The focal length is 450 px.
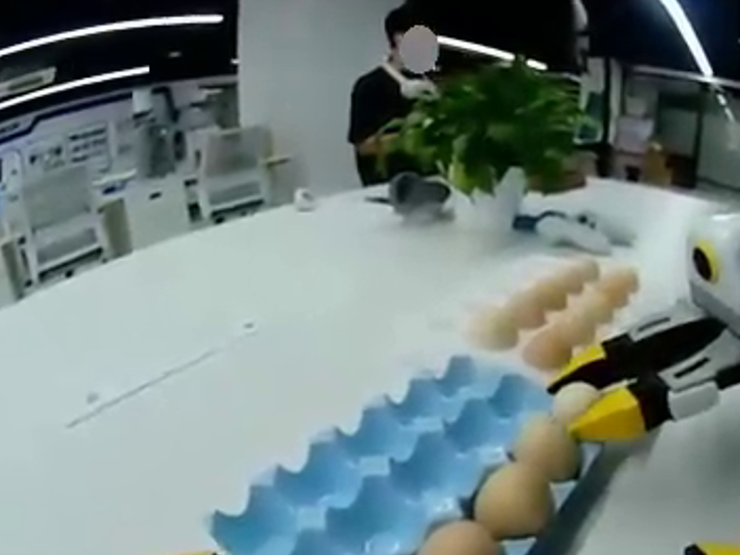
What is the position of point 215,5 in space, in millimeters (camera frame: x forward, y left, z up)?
(4236, 1890, 3161)

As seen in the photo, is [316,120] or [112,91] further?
[112,91]

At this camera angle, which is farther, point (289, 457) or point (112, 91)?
point (112, 91)

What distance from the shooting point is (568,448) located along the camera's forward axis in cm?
21.9

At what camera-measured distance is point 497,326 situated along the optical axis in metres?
0.36

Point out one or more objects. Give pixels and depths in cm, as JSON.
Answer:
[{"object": "blue egg tray", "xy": [373, 461], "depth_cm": 23.3}, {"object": "pale egg", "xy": [572, 400], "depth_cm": 25.1}, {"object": "person", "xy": [394, 78], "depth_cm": 155.6}, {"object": "potted plant", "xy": [490, 120], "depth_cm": 68.7}]

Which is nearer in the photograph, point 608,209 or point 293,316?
point 293,316

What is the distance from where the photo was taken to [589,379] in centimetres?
27.0

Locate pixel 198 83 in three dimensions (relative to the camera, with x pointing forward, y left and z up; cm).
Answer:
(577.9, 257.6, 288.3)

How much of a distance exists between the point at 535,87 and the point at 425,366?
22.07 inches

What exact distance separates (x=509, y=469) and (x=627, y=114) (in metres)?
6.55

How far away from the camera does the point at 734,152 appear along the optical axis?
4.31m

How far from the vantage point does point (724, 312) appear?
0.20 meters

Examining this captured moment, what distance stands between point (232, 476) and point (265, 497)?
65 millimetres

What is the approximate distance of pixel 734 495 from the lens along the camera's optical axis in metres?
0.20

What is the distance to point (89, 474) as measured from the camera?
281mm

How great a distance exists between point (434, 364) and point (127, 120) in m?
6.91

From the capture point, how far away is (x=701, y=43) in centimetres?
398.8
